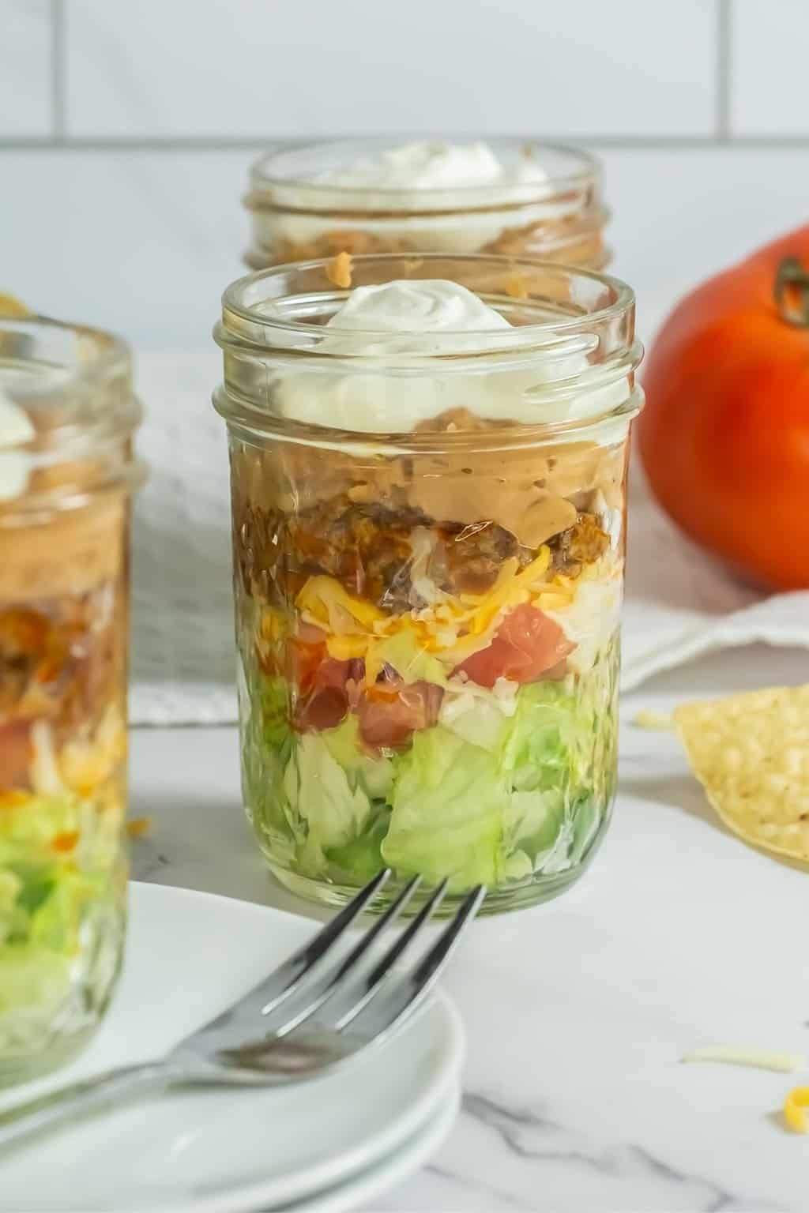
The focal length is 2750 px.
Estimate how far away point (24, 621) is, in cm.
38.5
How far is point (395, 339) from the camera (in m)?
0.446
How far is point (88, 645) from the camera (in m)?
0.395
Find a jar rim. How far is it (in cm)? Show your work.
Position in the image: (450, 352)
Edges: (224, 352), (636, 341)
Size in pixels = √((636 - 224)² + (352 - 341)²) = 412 px
Physical size ≈ 6.8 cm
Depth = focal length · physical size / size in pixels = 2750 · 6.8 / 412 = 45.4 cm
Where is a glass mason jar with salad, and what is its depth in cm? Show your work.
Position in the image: (427, 565)
Edges: (427, 255), (446, 905)
Size in pixels = √((446 - 427)² + (905 - 255)²) = 650 px
Physical size ≈ 10.9 cm
Depth = focal length · physical size / size in pixels = 2750 · 10.9 / 650 = 46.1 cm
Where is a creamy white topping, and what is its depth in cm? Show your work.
Position in the image: (430, 388)
Edges: (279, 376), (626, 384)
Size in pixels = √((626 - 279)² + (384 - 376)²) = 347 px
Physical size ≈ 5.7 cm
Depth = focal length · physical size / size in pixels = 2750 · 5.7 / 347 = 45.2 cm
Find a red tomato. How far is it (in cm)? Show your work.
Position in the image: (519, 649)
Edges: (457, 672), (561, 629)
Size in pixels = √((561 - 457)² + (672 - 629)²) = 113 px
Physical size ≈ 1.9 cm
Depth = focal length · physical size / size in pixels = 2750 · 1.9 / 113 = 46.2 cm
